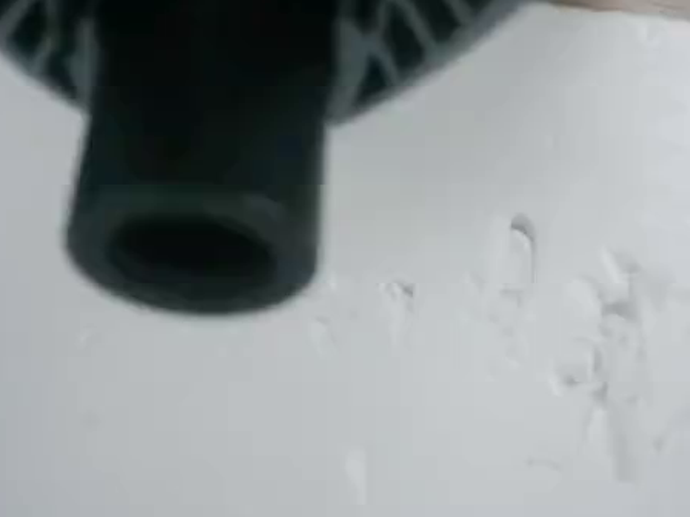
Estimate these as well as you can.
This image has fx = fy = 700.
Q: How far is the surface at (x=107, y=405) from where the picture was taken? In millimetres, please. Roughly is fine.
A: Maybe 241 mm.
Q: How far is the surface at (x=187, y=442) from where the picture was taken? In millimetres, please. Roughly is fine.
A: Maybe 245 mm.
Q: How far is the surface at (x=71, y=376) from where the picture was taken? In millimetres, please. Roughly is fine.
A: Maybe 239 mm.
Q: How far is the surface at (x=207, y=405) from where the picture was taken? In millimetres, please. Roughly is fine.
A: Maybe 241 mm.
Q: How far is the surface at (x=185, y=430) from where the picture was taken? In millimetres, please. Roughly is fine.
A: Maybe 243 mm.
Q: How far is the surface at (x=308, y=505) from where the picture was taken? In millimetres, please. Roughly is fine.
A: Maybe 248 mm.
